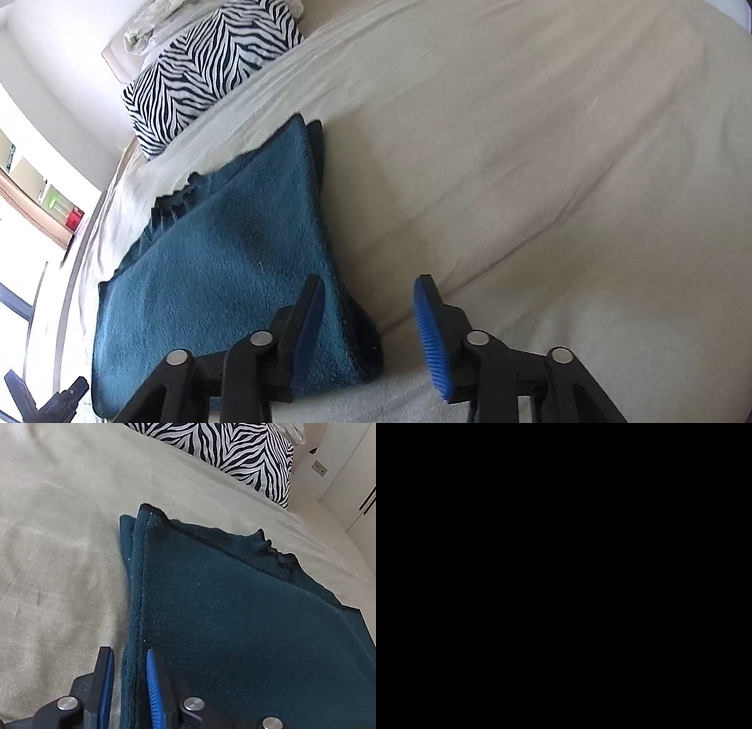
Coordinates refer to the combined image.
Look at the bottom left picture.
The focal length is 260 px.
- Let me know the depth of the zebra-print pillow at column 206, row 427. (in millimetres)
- around 649 millimetres
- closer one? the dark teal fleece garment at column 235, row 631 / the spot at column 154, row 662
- the spot at column 154, row 662
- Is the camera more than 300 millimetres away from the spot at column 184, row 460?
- yes
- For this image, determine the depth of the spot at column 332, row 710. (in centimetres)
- around 23.5 centimetres
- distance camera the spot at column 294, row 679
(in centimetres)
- around 22.6 centimetres
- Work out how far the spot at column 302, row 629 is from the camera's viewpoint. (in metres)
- around 0.281 metres
